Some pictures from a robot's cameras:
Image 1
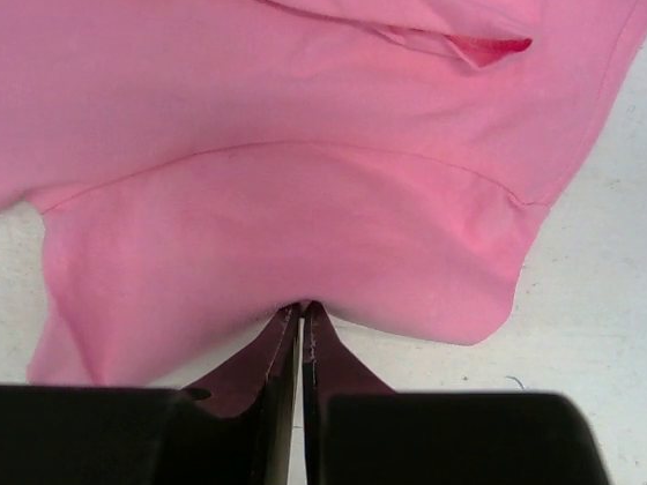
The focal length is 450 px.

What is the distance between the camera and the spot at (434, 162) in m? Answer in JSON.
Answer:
{"estimate_m": 0.170}
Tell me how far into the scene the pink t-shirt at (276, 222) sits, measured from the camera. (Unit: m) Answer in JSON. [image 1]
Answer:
{"estimate_m": 0.164}
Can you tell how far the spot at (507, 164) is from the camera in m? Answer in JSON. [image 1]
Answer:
{"estimate_m": 0.175}
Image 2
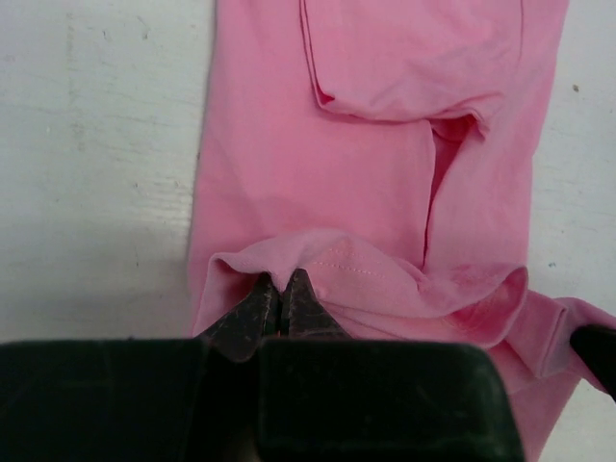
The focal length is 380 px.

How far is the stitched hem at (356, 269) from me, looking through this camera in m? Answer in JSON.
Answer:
{"estimate_m": 0.166}
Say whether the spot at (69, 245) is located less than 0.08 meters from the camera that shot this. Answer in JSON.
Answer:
{"estimate": false}
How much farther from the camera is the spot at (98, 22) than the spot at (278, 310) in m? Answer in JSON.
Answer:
{"estimate_m": 0.073}
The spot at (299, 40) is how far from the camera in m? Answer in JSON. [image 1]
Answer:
{"estimate_m": 0.153}
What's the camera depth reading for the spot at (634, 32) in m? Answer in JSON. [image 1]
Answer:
{"estimate_m": 0.172}
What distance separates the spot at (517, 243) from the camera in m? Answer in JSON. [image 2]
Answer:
{"estimate_m": 0.256}
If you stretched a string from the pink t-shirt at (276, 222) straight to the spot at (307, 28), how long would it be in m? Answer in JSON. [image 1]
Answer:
{"estimate_m": 0.066}
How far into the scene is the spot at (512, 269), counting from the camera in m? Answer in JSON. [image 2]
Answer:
{"estimate_m": 0.180}
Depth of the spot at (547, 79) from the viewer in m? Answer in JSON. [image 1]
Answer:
{"estimate_m": 0.168}
